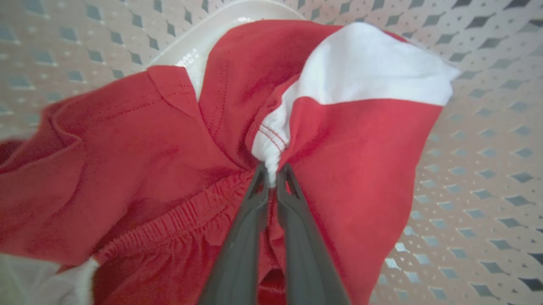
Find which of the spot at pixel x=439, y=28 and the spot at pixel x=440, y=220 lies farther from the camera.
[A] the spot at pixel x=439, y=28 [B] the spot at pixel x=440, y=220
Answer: B
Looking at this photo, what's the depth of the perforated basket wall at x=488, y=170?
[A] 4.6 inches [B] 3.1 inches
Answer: A
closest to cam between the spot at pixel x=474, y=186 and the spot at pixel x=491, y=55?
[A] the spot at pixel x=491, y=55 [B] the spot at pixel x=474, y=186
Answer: A
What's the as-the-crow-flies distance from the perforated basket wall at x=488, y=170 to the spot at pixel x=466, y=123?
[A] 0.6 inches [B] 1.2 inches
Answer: B
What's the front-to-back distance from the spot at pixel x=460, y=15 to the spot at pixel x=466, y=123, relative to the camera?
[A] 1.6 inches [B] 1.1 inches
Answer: B
